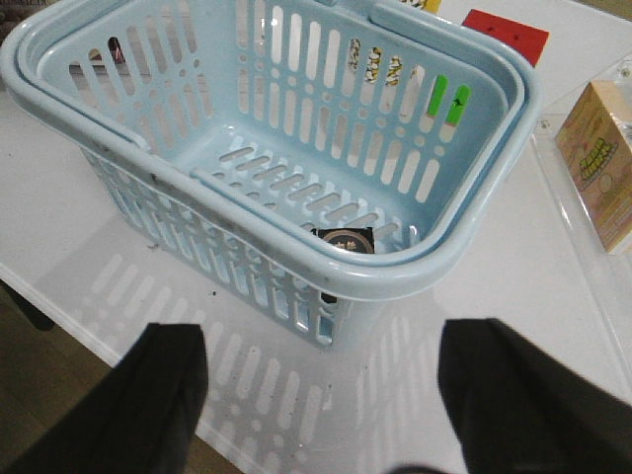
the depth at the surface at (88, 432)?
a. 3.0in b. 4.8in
a
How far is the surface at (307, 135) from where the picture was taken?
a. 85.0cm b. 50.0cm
b
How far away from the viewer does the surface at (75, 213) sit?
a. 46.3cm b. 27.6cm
a
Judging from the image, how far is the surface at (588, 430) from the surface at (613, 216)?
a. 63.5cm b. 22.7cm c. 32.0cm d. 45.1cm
d
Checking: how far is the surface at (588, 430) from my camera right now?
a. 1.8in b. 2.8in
b
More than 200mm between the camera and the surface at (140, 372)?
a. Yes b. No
b
